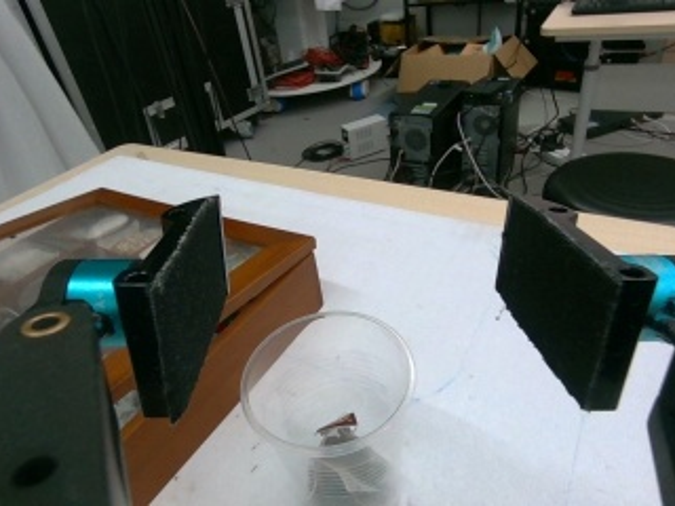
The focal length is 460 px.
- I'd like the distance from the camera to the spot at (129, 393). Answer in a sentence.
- It's about 24.3 cm away.
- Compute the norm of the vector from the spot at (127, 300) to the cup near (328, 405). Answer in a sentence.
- That's roughly 17.1 cm.
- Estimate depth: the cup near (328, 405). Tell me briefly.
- Close to 22.9 cm.
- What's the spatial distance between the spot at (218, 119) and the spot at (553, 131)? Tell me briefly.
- Around 163.8 cm, point to point.
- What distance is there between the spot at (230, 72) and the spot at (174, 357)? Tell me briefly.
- Roughly 277.8 cm in a straight line.
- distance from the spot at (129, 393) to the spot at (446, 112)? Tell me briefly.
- About 156.5 cm, straight-line.
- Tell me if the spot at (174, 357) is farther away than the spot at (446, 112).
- No.
